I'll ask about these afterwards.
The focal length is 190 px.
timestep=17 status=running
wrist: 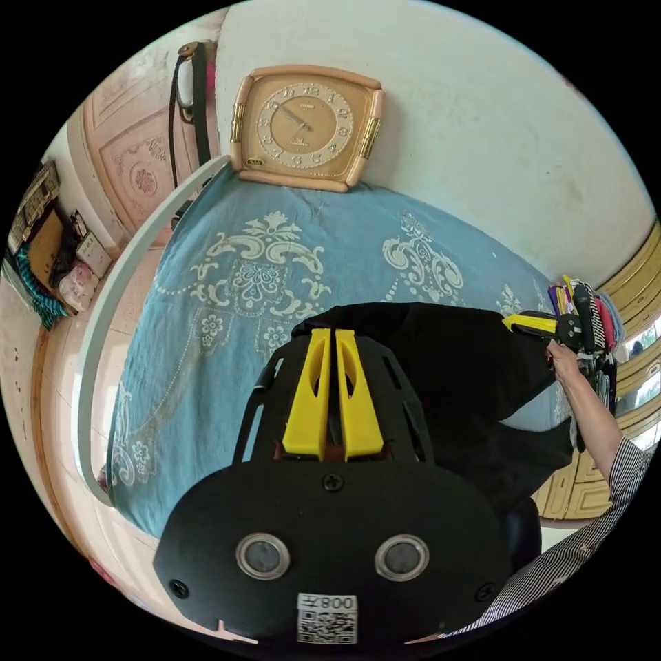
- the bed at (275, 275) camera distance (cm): 31.8
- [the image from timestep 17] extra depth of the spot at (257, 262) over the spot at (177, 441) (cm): 12.4
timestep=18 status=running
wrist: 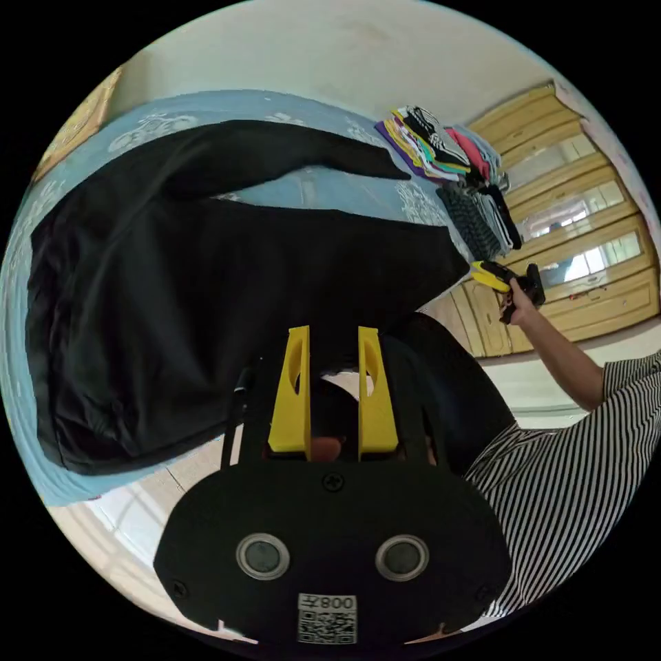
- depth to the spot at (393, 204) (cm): 40.8
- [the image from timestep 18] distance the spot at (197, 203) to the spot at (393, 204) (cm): 43.0
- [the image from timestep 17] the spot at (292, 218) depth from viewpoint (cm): 37.1
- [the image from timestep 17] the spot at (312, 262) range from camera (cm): 34.2
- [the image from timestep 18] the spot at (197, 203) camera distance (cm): 18.2
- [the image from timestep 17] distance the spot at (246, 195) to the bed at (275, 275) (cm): 27.6
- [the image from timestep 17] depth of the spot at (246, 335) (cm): 27.3
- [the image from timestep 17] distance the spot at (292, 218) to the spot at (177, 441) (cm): 45.9
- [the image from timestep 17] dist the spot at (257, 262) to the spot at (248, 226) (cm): 10.6
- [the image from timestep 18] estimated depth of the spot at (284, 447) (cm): 6.1
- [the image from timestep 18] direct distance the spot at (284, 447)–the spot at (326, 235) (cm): 28.4
